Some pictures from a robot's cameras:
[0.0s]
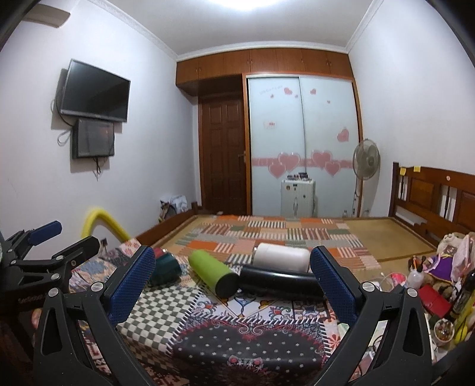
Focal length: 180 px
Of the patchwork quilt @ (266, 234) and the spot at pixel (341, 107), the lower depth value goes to the patchwork quilt @ (266, 234).
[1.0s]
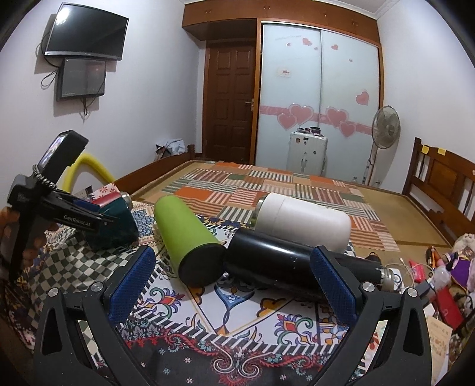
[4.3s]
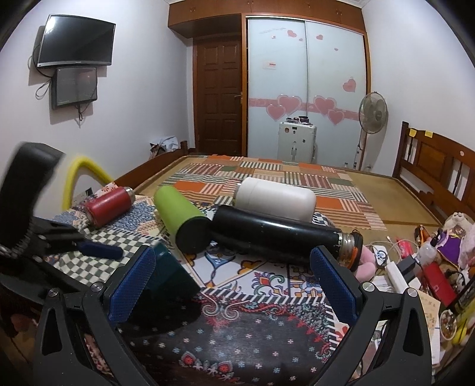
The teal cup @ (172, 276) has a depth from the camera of 0.16 m.
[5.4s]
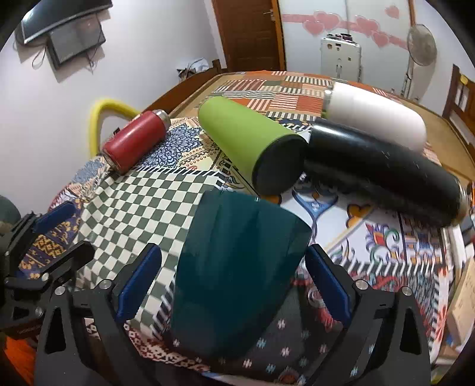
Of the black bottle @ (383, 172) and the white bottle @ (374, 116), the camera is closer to the black bottle.
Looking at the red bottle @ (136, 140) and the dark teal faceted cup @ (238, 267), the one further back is the red bottle.
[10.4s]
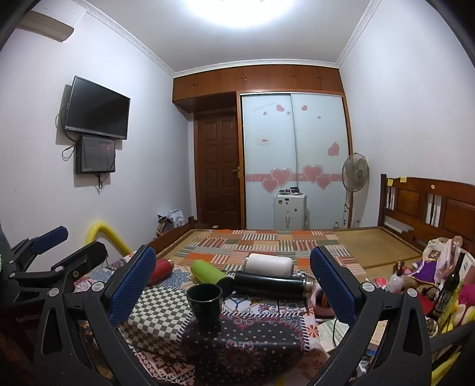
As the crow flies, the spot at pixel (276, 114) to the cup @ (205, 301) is 2.43 m.
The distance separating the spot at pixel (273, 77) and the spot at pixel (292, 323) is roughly 2.70 m.
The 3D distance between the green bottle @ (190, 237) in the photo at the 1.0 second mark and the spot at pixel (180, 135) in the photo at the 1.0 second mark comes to 2.42 m.
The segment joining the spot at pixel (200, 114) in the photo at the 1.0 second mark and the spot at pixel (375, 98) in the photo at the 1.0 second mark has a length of 2.52 m.
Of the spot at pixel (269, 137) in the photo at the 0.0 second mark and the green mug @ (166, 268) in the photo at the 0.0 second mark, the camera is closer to the green mug @ (166, 268) in the photo at the 0.0 second mark.
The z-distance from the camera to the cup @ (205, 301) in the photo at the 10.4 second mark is 0.30 m.
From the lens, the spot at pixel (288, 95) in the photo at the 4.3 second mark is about 1.80 m away.
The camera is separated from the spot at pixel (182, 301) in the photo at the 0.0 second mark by 0.34 m.
